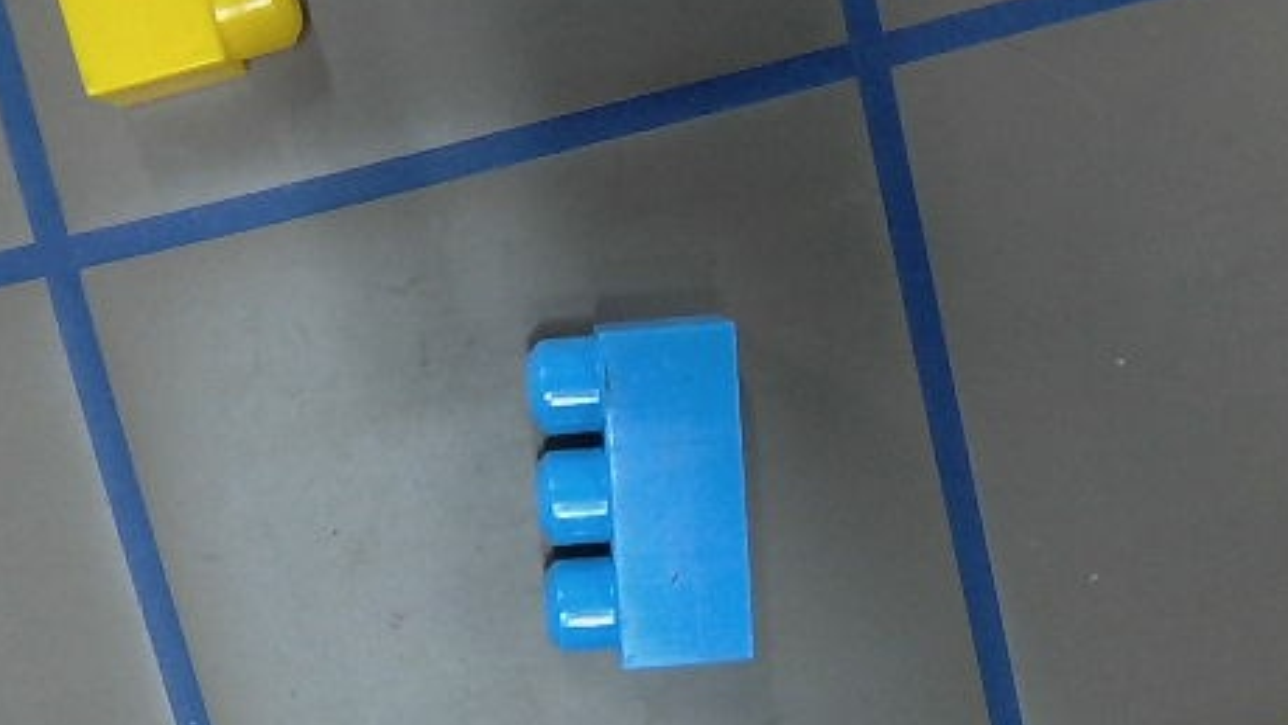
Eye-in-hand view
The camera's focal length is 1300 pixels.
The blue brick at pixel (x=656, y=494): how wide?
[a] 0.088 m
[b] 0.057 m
[b] 0.057 m
